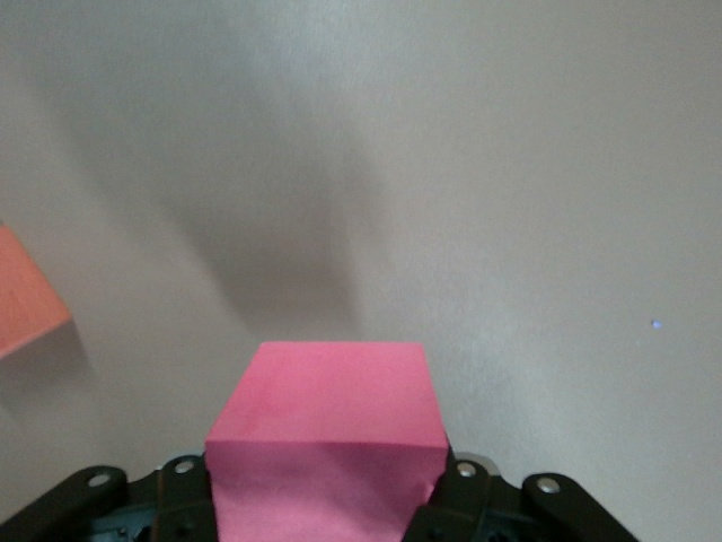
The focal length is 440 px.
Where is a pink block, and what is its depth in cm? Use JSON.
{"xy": [327, 446], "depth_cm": 11.0}
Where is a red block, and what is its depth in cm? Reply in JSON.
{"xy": [31, 307], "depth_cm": 22.5}
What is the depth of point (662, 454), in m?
0.271
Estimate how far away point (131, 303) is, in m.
0.246
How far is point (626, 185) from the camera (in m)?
0.232
